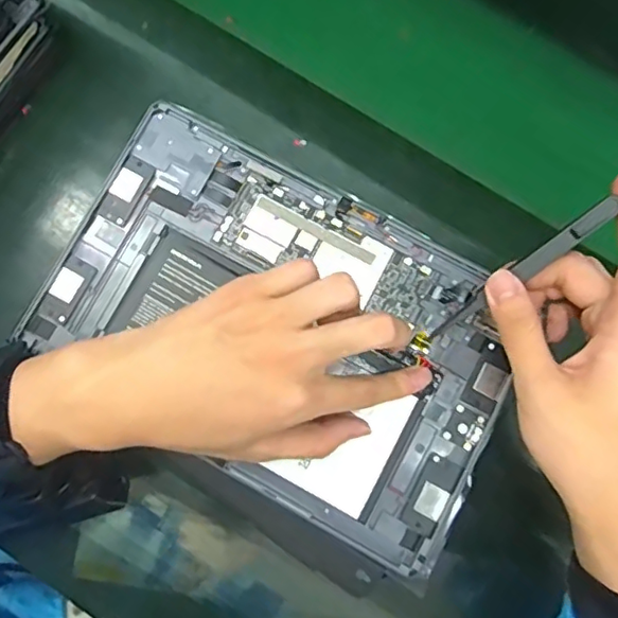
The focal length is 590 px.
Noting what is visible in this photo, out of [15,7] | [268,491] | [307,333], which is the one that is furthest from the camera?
[15,7]

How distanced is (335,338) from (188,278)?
0.106m

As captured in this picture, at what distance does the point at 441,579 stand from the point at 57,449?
0.339m

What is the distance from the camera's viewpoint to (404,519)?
327mm

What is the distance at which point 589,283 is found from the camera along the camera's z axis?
11.84 inches

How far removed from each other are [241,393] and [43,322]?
0.447 feet

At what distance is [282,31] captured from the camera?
0.450 meters

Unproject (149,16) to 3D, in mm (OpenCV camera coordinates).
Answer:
(-119, -220, 430)

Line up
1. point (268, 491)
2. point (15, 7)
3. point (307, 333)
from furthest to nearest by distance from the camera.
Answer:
point (15, 7) → point (268, 491) → point (307, 333)

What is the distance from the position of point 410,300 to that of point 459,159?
19.0 centimetres

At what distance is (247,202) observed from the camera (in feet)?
1.110

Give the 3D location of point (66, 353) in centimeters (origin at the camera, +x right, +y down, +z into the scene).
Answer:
(-11.7, 2.1, 28.2)

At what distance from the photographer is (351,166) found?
42.6 centimetres

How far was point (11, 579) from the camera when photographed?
0.464m

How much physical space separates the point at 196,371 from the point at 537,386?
158 millimetres

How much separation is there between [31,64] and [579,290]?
0.387m

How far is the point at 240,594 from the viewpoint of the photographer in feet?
1.878

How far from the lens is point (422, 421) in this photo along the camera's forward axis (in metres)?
0.331

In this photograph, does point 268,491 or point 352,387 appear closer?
point 352,387

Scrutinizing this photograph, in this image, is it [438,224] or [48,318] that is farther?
[438,224]

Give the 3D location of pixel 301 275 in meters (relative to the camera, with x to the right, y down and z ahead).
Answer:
(-0.004, -0.016, 0.283)

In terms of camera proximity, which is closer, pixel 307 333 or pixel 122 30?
pixel 307 333

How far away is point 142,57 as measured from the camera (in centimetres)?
44.5
